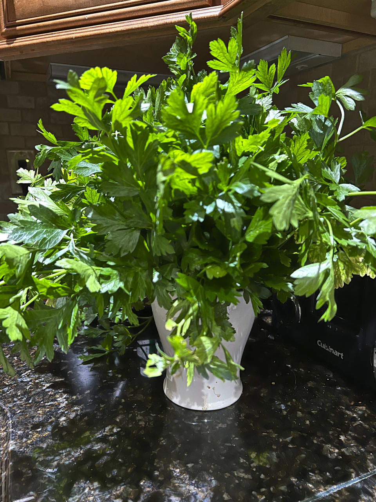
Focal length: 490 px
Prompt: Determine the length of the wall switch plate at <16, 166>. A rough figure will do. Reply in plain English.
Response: At full length, the wall switch plate at <16, 166> measures close to 13cm.

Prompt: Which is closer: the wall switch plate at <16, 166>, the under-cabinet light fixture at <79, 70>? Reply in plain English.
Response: Measured from the camera, the closer of the wall switch plate at <16, 166> and the under-cabinet light fixture at <79, 70> is the under-cabinet light fixture.

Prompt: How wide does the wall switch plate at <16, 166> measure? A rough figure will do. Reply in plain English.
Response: To fit around the wall switch plate at <16, 166>, the fingers should spread 7cm.

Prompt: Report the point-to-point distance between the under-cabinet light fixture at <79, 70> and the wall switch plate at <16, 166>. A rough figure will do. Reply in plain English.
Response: The distance from the under-cabinet light fixture at <79, 70> to the wall switch plate at <16, 166> is 43cm.

